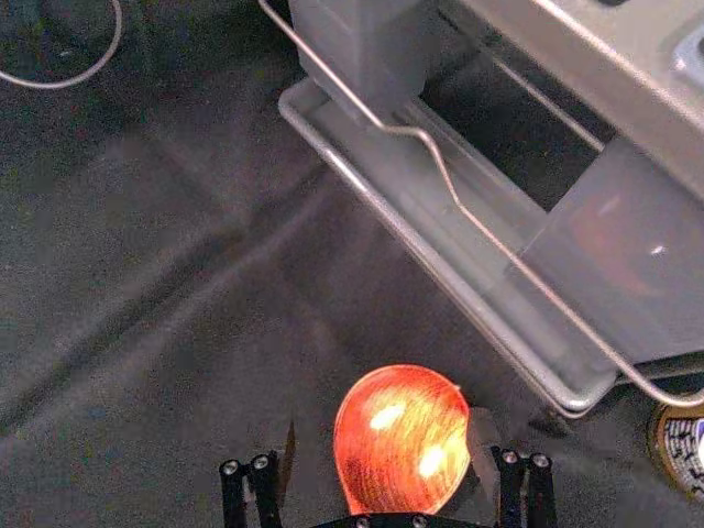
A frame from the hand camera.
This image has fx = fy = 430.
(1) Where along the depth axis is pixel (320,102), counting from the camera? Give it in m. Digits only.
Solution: 0.264
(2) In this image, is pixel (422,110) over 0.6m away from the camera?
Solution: No
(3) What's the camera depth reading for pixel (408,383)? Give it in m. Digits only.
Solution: 0.190
